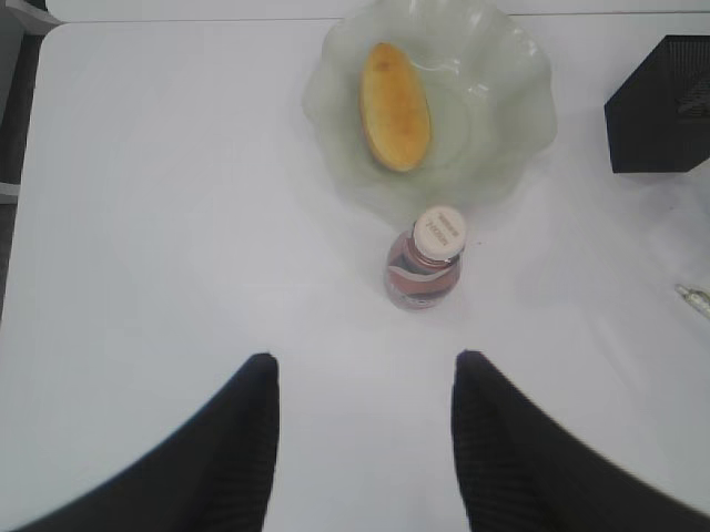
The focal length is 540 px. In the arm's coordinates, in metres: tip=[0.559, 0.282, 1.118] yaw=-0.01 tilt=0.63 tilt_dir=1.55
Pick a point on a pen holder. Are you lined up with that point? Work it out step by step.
Pen holder: pixel (657, 113)
Where the gripper would land if it went straight down: (354, 393)
Error right in the picture ≈ 0.237 m
Error up in the picture ≈ 0.218 m
Picture right, in the arm's axes = (cos(yaw), sin(yaw)) = (cos(-0.01), sin(-0.01)) = (1.000, -0.010)
Picture up, in the arm's axes = (-sin(yaw), cos(yaw)) = (0.010, 1.000)
Move = error right × picture right + error up × picture up = 0.237 × (1.000, -0.010) + 0.218 × (0.010, 1.000) = (0.239, 0.216) m
Target = tip + move = (0.559, 0.282) + (0.239, 0.216) = (0.798, 0.498) m
Length of the move = √(0.239² + 0.216²) = 0.322 m
Lined up (within 0.02 m)? 0.322 ≥ 0.02, so no
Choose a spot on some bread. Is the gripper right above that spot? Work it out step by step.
Bread: pixel (393, 99)
Where the gripper would land if it went straight down: (354, 393)
Error right in the picture ≈ 0.030 m
Error up in the picture ≈ 0.241 m
Picture right, in the arm's axes = (cos(yaw), sin(yaw)) = (cos(-0.01), sin(-0.01)) = (1.000, -0.010)
Picture up, in the arm's axes = (-sin(yaw), cos(yaw)) = (0.010, 1.000)
Move = error right × picture right + error up × picture up = 0.030 × (1.000, -0.010) + 0.241 × (0.010, 1.000) = (0.032, 0.241) m
Target = tip + move = (0.559, 0.282) + (0.032, 0.241) = (0.591, 0.523) m
Length of the move = √(0.032² + 0.241²) = 0.243 m
Lined up (within 0.02 m)? 0.243 ≥ 0.02, so no
